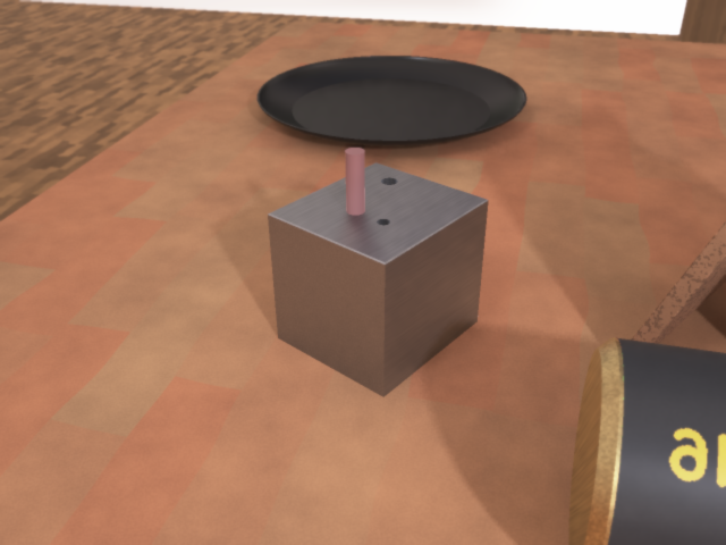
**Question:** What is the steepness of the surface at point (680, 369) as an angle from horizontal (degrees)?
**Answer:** Approximately 1°

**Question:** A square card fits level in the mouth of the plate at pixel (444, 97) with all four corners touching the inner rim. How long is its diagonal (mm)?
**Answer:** Approximately 213 millimeters

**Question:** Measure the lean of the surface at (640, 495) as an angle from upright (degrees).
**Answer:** Approximately 31°

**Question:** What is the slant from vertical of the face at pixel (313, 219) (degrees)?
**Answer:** Approximately 90°

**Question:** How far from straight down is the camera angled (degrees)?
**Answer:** Approximately 58°

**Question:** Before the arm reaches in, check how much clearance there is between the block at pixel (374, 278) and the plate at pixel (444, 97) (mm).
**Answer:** Approximately 147 millimeters

